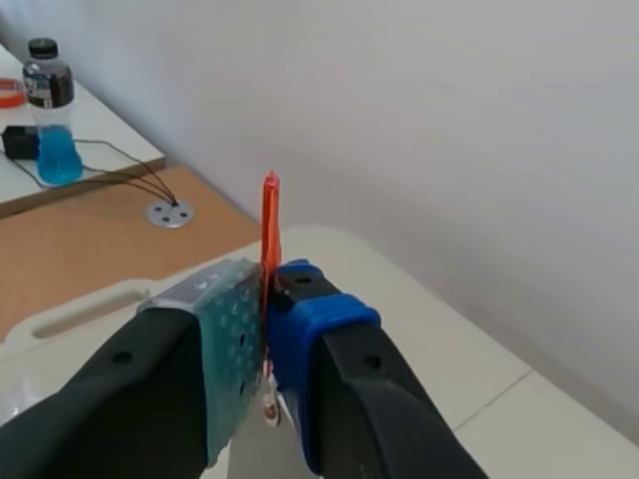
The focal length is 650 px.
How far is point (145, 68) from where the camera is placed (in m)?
1.155

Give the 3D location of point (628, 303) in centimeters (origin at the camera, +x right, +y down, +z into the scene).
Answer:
(30.4, 6.3, 62.6)

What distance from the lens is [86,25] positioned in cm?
126.2

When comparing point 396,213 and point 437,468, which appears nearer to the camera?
point 437,468

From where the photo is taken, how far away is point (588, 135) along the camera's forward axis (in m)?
0.600

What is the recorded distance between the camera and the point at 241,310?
118 millimetres

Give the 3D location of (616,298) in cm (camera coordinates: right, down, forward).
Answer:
(29.6, 5.9, 63.4)

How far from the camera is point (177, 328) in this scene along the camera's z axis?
0.097 metres

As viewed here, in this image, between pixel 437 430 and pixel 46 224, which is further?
pixel 46 224

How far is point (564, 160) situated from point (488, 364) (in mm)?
218

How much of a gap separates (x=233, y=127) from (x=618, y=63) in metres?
0.608

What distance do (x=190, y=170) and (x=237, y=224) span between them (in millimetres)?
175

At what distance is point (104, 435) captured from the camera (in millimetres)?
76

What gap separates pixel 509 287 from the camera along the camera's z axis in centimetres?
72.9

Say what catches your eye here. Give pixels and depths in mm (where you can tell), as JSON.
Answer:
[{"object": "handle", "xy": [269, 257]}, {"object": "bottle", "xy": [45, 109], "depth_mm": 991}]

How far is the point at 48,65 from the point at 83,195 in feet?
0.697

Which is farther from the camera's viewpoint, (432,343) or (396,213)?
(396,213)

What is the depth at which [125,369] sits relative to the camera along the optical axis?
0.281 feet
